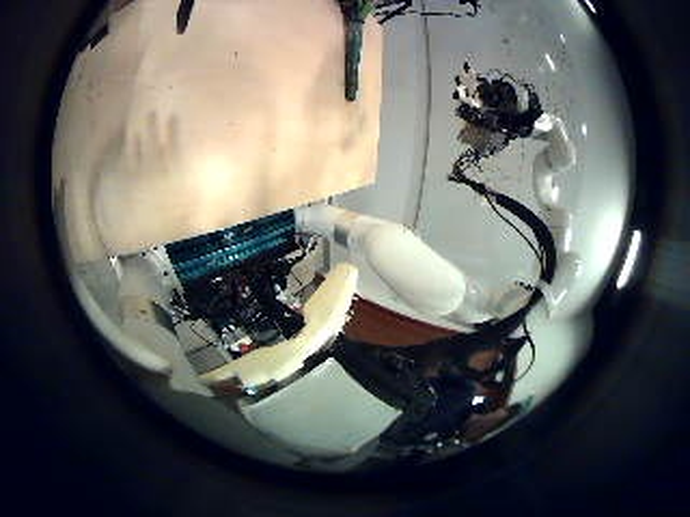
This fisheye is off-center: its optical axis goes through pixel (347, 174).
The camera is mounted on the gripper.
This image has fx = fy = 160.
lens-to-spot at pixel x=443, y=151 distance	100.3 cm
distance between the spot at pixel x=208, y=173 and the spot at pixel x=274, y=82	21.1 cm
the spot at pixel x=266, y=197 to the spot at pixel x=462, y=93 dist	43.7 cm
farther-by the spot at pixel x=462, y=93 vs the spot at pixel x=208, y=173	3.6 cm
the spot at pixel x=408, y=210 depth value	117.7 cm
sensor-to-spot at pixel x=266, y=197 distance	31.3 cm
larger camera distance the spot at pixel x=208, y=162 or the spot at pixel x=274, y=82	the spot at pixel x=274, y=82
